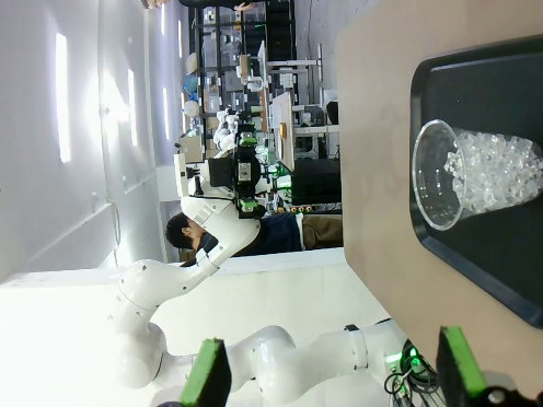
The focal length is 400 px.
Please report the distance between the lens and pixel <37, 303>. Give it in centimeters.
114 centimeters, roughly.
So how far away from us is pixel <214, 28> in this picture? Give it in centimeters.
It's roughly 560 centimeters from the lens.
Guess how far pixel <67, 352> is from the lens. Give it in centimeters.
Estimated at 115 centimeters.
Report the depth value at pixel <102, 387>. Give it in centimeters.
116 centimeters from the camera.
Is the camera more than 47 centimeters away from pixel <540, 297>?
no
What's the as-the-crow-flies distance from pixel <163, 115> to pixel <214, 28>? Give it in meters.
1.51 meters
